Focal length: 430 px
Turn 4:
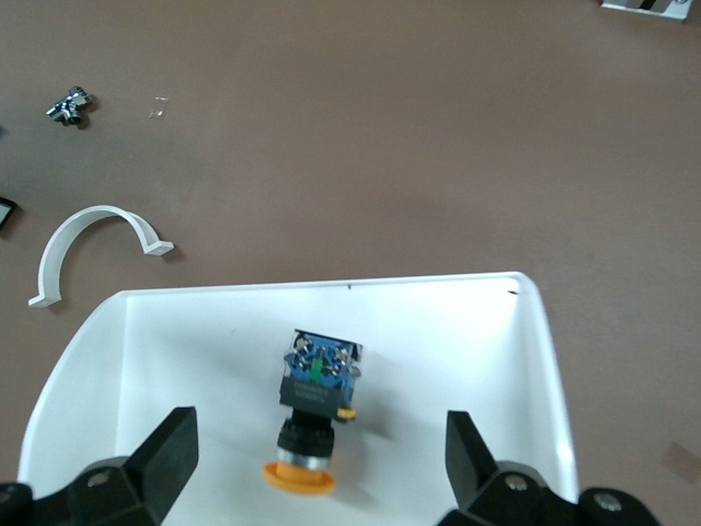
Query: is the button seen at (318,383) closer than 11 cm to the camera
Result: no
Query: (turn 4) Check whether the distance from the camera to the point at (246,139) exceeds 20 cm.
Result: yes
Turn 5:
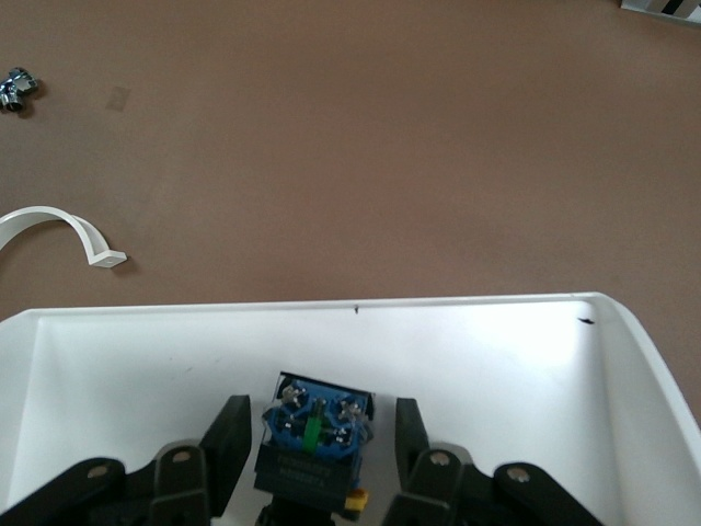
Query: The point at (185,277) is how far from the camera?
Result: about 42.5 cm
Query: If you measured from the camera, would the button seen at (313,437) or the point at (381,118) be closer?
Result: the button seen at (313,437)
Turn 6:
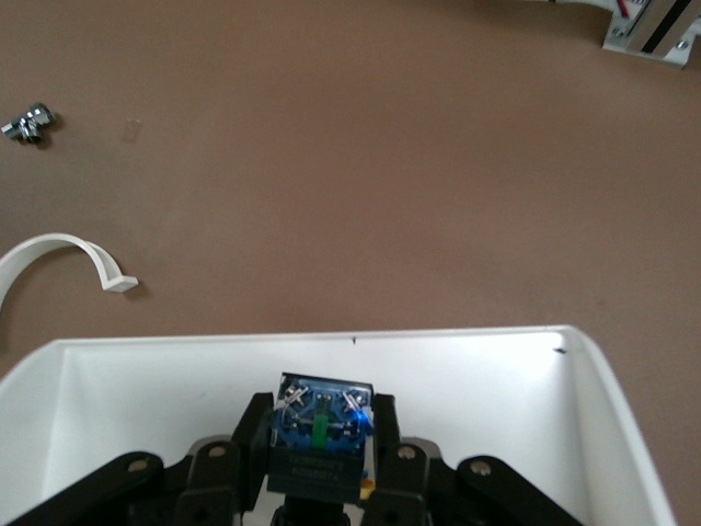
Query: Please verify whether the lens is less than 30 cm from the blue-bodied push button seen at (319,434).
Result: yes
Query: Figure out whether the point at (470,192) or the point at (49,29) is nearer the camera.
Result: the point at (470,192)
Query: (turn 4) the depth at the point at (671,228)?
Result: about 40.7 cm
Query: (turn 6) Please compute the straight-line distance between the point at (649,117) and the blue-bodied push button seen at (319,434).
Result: about 46.2 cm
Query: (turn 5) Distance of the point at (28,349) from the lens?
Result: about 19.2 cm
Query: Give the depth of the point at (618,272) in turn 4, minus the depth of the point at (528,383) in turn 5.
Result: 24.7 cm
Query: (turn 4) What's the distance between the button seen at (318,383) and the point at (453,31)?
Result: about 44.8 cm
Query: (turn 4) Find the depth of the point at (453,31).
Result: about 48.7 cm
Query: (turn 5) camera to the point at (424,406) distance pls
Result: about 16.8 cm
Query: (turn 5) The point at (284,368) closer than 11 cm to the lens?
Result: no
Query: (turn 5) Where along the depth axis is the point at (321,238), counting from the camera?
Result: about 41.3 cm
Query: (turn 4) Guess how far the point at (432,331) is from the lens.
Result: about 23.7 cm
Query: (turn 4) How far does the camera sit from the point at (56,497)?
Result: about 10.5 cm
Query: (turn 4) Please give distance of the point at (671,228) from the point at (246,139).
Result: about 47.3 cm
